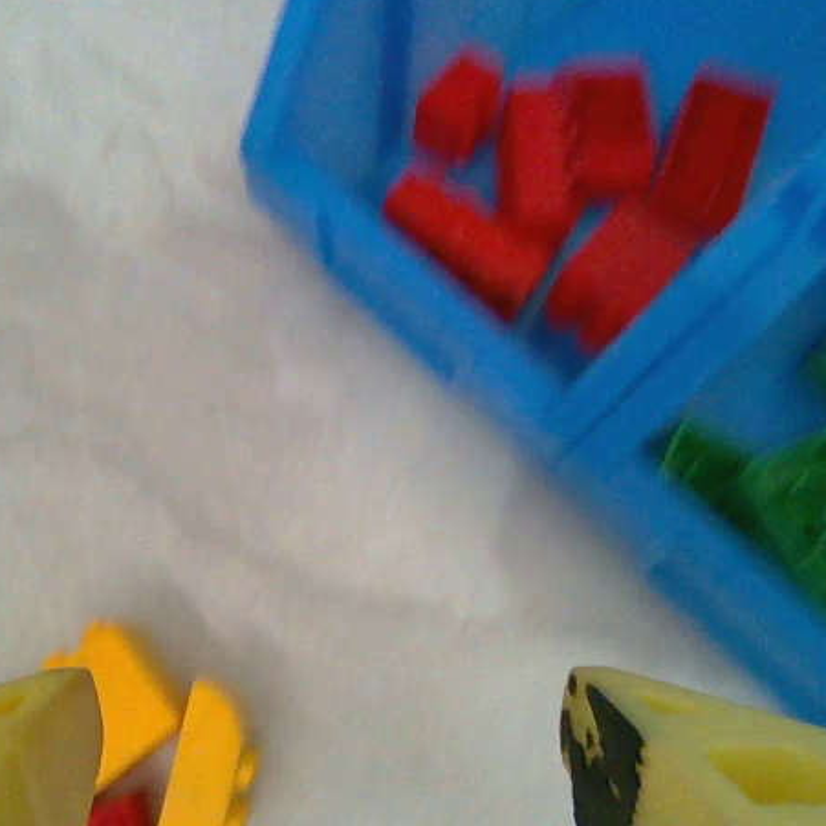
<question>As the camera sees it, are both 'the gripper isn't left of the red lego near [456, 119]' and 'the red lego near [456, 119] isn't right of the gripper' true?</question>
<answer>no</answer>
<question>From the camera's view, which way should the gripper move to reach the red lego near [456, 119]: right or left?</question>
<answer>right</answer>
